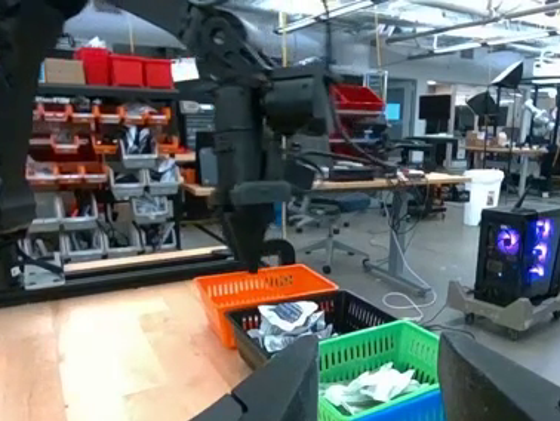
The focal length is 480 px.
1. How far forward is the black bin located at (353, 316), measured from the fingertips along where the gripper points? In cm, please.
40.6
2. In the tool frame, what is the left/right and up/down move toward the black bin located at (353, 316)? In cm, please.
right 1.5 / down 19.1
